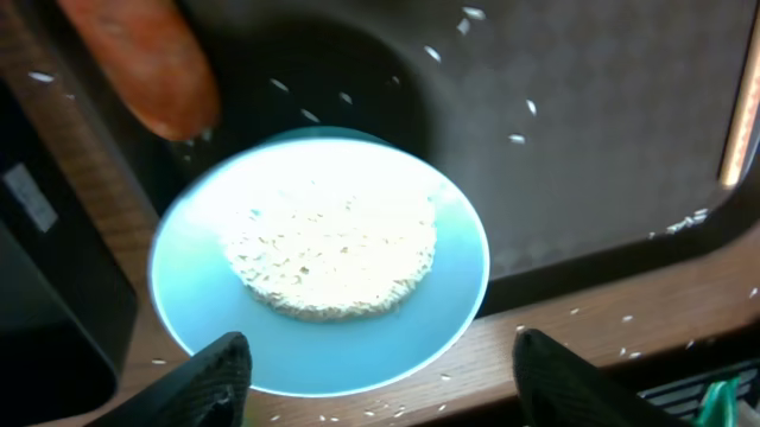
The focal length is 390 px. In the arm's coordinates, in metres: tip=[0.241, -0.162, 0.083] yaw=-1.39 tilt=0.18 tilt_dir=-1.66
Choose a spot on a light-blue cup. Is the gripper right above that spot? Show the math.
Light-blue cup: pixel (341, 357)
Going straight down, the gripper lands at: (348, 204)
Error right in the image ~ -0.008 m
Error up in the image ~ -0.070 m
Image right, in the arm's axes = (cos(yaw), sin(yaw)) = (cos(-1.39), sin(-1.39)) = (0.180, -0.984)
Image up, in the arm's axes = (-sin(yaw), cos(yaw)) = (0.984, 0.180)
Move = error right * image right + error up * image up = -0.008 * (0.180, -0.984) + (-0.070) * (0.984, 0.180) = (-0.070, -0.005) m
New position = tip + move = (0.241, -0.162) + (-0.070, -0.005) = (0.171, -0.167) m
Length of the move = sqrt((-0.070)**2 + (-0.005)**2) = 0.070 m
Lined up (within 0.02 m)? 0.070 >= 0.02, so no
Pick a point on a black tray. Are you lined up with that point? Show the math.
Black tray: pixel (624, 67)
Going straight down, the gripper lands at: (348, 204)
Error right in the image ~ 0.121 m
Error up in the image ~ 0.053 m
Image right, in the arm's axes = (cos(yaw), sin(yaw)) = (cos(-1.39), sin(-1.39)) = (0.180, -0.984)
Image up, in the arm's axes = (-sin(yaw), cos(yaw)) = (0.984, 0.180)
Move = error right * image right + error up * image up = 0.121 * (0.180, -0.984) + 0.053 * (0.984, 0.180) = (0.074, -0.110) m
New position = tip + move = (0.241, -0.162) + (0.074, -0.110) = (0.315, -0.272) m
Length of the move = sqrt(0.074**2 + (-0.110)**2) = 0.133 m
Lined up (within 0.02 m)? 0.133 >= 0.02, so no
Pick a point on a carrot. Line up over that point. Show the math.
Carrot: pixel (135, 34)
Going straight down, the gripper lands at: (348, 204)
Error right in the image ~ -0.062 m
Error up in the image ~ 0.067 m
Image right, in the arm's axes = (cos(yaw), sin(yaw)) = (cos(-1.39), sin(-1.39)) = (0.180, -0.984)
Image up, in the arm's axes = (-sin(yaw), cos(yaw)) = (0.984, 0.180)
Move = error right * image right + error up * image up = -0.062 * (0.180, -0.984) + 0.067 * (0.984, 0.180) = (0.055, 0.073) m
New position = tip + move = (0.241, -0.162) + (0.055, 0.073) = (0.296, -0.089) m
Length of the move = sqrt(0.055**2 + 0.073**2) = 0.091 m
Lined up before the move (within 0.02 m)? 0.091 >= 0.02, so no
